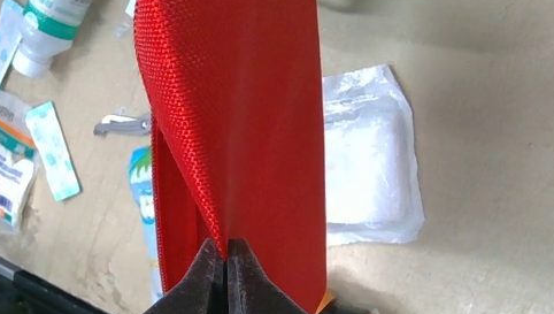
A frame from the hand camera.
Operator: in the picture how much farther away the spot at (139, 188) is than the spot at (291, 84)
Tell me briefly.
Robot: 9.3 in farther.
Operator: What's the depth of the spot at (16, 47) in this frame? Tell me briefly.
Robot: Roughly 18.0 in from the viewpoint.
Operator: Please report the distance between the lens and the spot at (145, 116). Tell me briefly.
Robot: About 15.8 in from the camera.
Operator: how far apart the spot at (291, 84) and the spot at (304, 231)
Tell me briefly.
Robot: Close to 2.4 in.
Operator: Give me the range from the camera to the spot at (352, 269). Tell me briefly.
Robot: It's 13.3 in away.
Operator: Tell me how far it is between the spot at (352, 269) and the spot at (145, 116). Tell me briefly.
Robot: Looks like 7.9 in.
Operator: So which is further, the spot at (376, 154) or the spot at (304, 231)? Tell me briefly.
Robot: I'd go with the spot at (376, 154).
